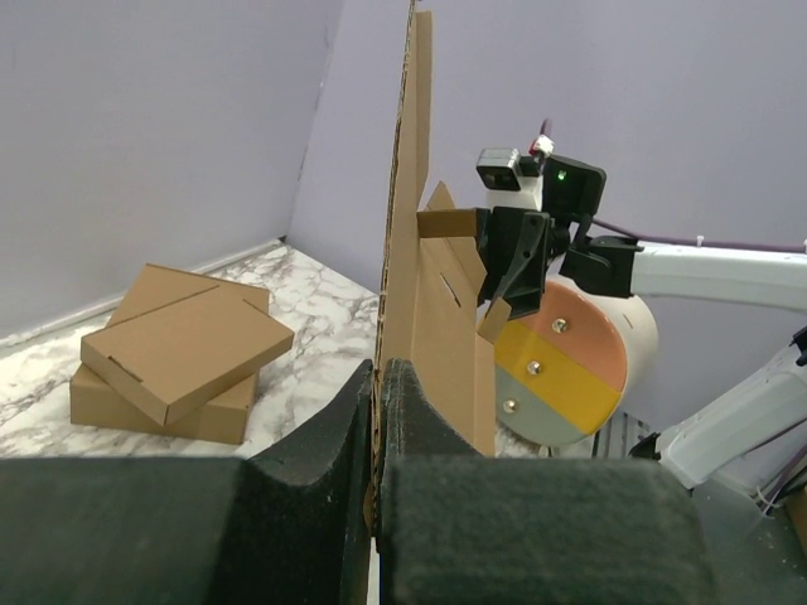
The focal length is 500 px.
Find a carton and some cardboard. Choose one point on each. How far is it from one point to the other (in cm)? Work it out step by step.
Carton: at (433, 276), depth ~ 36.0 cm
Cardboard: at (174, 356), depth ~ 54.2 cm
Gap in the image plane ~ 28.5 cm
Depth gap = 54.2 - 36.0 = 18.2 cm
Distance = sqrt(gap in the image plane**2 + depth gap**2) = sqrt(28.5**2 + 18.2**2) = 33.8 cm
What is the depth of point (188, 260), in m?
0.850
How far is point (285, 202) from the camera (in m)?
1.031
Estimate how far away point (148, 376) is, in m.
0.506
